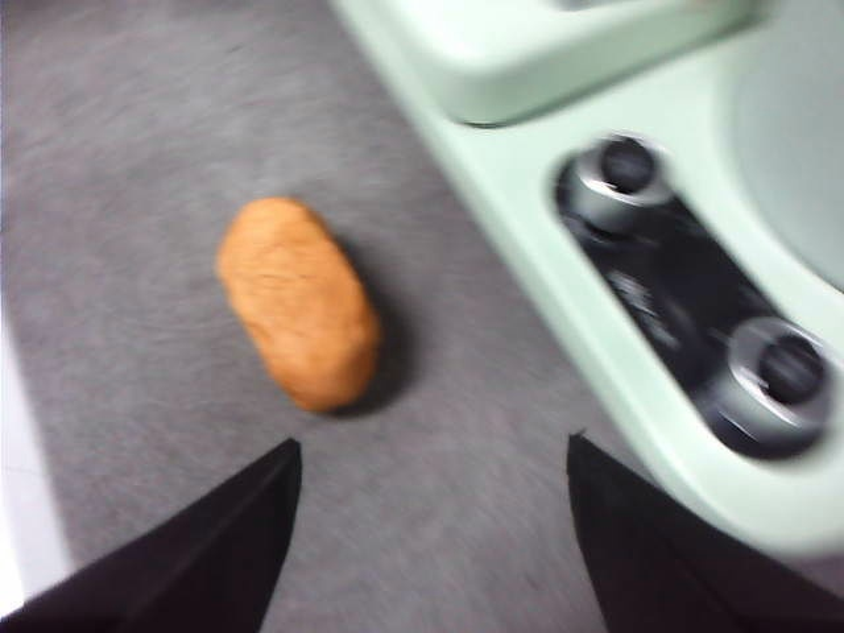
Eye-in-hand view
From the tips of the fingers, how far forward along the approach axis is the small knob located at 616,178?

4.5 in

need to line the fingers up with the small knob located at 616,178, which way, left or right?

right

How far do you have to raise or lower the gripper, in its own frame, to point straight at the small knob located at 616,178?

1.6 in up

